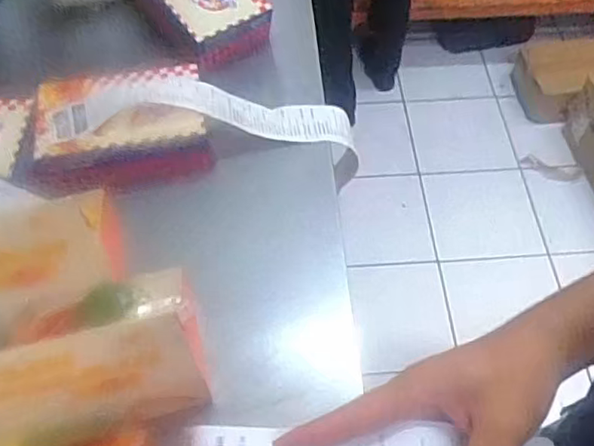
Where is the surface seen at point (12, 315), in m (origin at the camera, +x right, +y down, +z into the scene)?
(-0.228, 0.075, 0.487)

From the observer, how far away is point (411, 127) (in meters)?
1.788

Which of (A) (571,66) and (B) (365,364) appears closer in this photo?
(B) (365,364)

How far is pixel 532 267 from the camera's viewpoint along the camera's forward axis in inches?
60.50

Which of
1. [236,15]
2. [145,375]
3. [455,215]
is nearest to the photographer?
[145,375]

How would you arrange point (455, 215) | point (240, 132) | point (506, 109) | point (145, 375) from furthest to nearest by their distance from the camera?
point (506, 109) > point (455, 215) > point (240, 132) > point (145, 375)

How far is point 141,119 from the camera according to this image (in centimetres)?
60.1

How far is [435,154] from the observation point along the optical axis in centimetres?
174.7

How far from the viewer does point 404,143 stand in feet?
5.754

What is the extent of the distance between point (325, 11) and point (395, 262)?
0.707 metres

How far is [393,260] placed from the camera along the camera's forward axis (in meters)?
1.524

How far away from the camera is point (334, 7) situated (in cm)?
165.7

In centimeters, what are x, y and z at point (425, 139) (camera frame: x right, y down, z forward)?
(38.2, -24.5, 177.6)

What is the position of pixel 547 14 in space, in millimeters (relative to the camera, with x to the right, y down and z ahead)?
(761, -630, 1820)

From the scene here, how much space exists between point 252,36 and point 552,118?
136.7 centimetres

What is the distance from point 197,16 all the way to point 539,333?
532mm

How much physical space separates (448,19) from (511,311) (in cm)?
90.3

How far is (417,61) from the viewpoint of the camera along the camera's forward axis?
1861 mm

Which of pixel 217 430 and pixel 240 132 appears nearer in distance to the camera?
pixel 217 430

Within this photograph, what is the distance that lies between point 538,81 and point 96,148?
159.4cm

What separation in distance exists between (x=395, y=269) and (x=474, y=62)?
2.509ft

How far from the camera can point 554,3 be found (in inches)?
70.74

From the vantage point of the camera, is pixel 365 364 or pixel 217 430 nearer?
pixel 217 430
